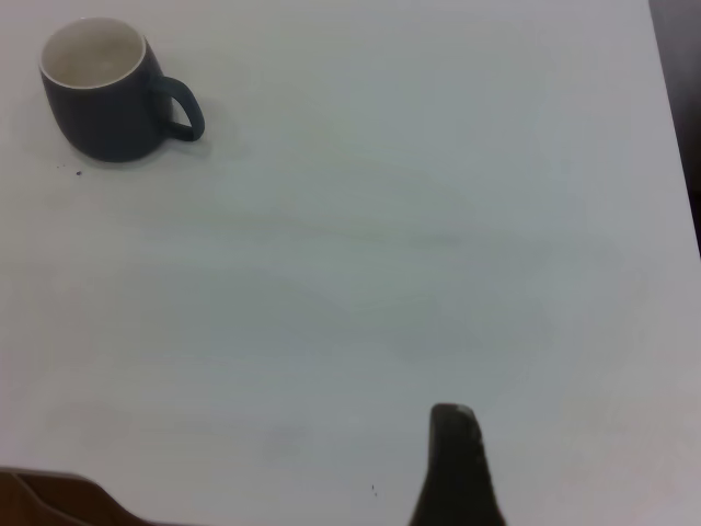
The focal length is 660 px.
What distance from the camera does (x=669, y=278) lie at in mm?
533

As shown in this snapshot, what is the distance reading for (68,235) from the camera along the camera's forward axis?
21.31 inches

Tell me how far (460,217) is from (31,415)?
35.9cm

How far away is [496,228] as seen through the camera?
553 millimetres

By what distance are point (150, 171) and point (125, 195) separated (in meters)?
0.031

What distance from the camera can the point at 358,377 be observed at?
0.488 meters

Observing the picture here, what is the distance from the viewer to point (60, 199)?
21.96 inches

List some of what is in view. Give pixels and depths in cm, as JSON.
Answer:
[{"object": "grey cup", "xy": [107, 91], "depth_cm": 50.7}]

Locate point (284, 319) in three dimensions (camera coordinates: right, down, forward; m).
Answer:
(-0.046, 0.039, 0.509)

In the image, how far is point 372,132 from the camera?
0.600 m

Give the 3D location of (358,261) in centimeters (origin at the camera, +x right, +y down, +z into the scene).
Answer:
(1.1, -0.6, 53.5)

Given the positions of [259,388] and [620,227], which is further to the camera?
[620,227]

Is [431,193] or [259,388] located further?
[431,193]

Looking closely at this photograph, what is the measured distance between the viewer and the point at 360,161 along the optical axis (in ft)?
1.916

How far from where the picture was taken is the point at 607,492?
45.3 centimetres

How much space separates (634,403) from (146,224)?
1.311 feet

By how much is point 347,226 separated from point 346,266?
0.038 meters
